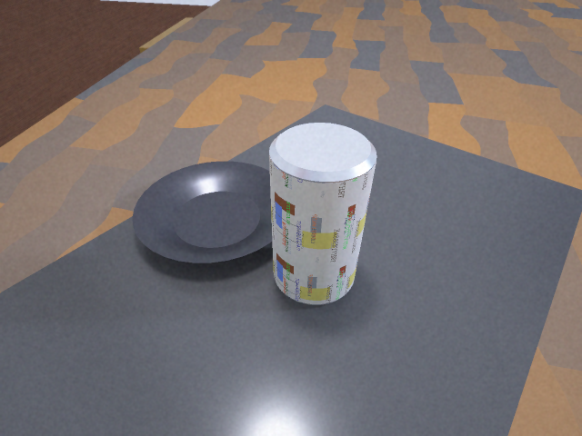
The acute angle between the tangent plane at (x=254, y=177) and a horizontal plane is 29°.
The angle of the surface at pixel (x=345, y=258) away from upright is 0°.
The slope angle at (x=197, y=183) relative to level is 29°.
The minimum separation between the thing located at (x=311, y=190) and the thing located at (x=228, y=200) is 0.6 cm.
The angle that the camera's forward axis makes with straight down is 49°.
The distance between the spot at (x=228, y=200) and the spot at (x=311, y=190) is 18.1 cm.
